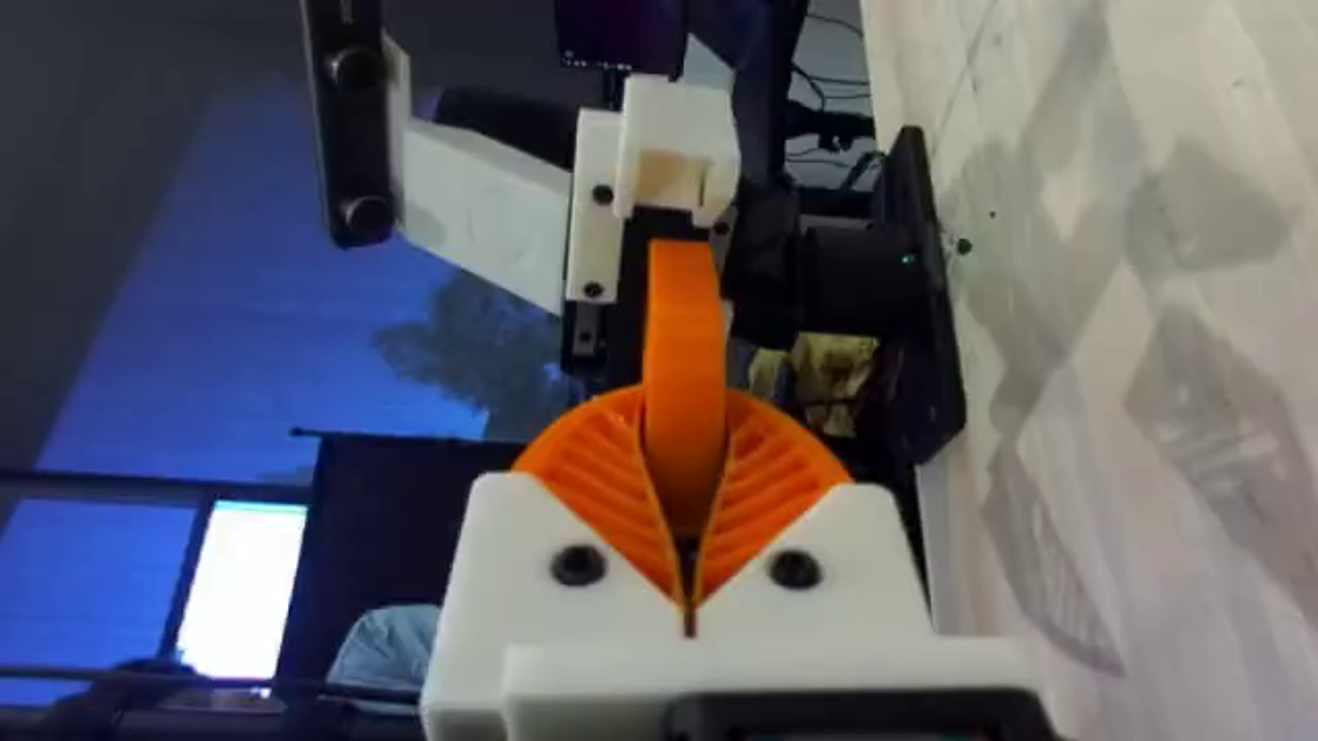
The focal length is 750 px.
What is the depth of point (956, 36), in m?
0.423
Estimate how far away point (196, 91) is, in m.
2.797
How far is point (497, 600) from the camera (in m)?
0.131
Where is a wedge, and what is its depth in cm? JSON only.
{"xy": [682, 381], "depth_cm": 17.1}
